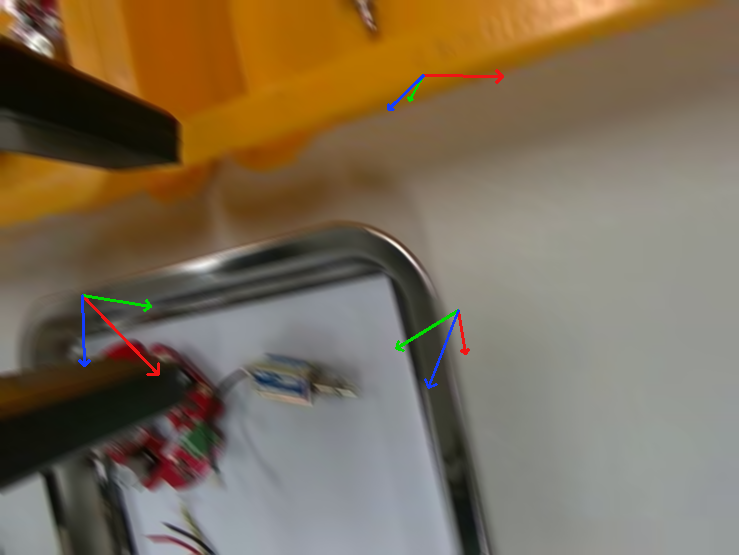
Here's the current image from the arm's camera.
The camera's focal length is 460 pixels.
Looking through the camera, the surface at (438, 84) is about 13.4cm away.
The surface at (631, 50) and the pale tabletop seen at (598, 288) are 9.3cm apart.
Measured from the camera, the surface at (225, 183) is 23.8cm away.
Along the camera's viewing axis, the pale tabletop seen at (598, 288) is 18.3cm out.
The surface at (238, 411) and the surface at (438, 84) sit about 19.8cm from each other.
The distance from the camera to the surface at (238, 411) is 24.7cm.
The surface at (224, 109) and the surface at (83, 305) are 15.8cm apart.
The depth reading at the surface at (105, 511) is 27.9cm.
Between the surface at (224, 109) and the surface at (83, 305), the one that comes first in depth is the surface at (224, 109).
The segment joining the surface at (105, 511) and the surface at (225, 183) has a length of 21.9cm.
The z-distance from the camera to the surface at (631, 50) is 17.2cm.
